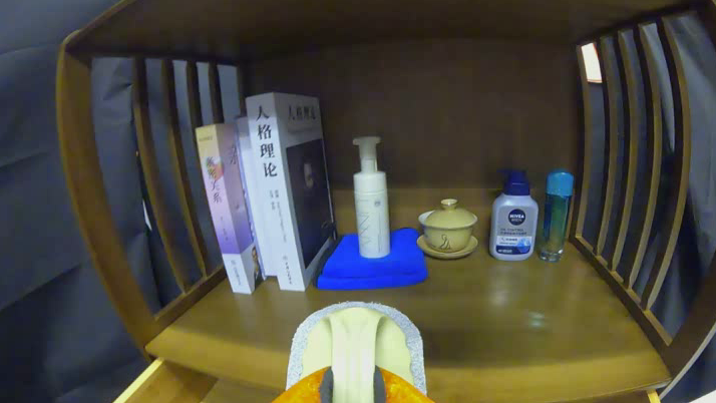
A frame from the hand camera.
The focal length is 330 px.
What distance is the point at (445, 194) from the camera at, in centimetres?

50.4

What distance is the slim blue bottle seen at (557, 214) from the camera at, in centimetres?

38.1

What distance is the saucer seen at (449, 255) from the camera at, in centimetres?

42.6

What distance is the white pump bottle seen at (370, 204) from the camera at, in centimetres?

42.5

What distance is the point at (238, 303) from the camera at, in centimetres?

36.5

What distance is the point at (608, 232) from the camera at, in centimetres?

33.8

